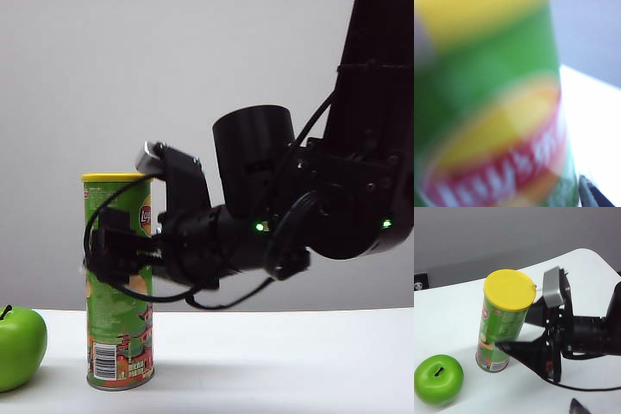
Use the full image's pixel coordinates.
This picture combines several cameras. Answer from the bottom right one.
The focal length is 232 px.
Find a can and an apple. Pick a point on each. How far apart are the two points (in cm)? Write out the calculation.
Can: at (501, 318), depth ≈ 30.4 cm
Apple: at (438, 378), depth ≈ 36.7 cm
Offset in the image plane ≈ 13.8 cm
Depth offset = 36.7 - 30.4 = 6.3 cm
Distance = sqrt(offset in the image plane^2 + depth offset^2) = sqrt(13.8^2 + 6.3^2) = 15.2 cm
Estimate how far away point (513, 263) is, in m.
1.181
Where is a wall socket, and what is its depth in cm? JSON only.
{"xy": [417, 282], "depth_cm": 100.3}
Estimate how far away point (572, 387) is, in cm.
45.5
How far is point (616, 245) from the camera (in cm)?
147.0
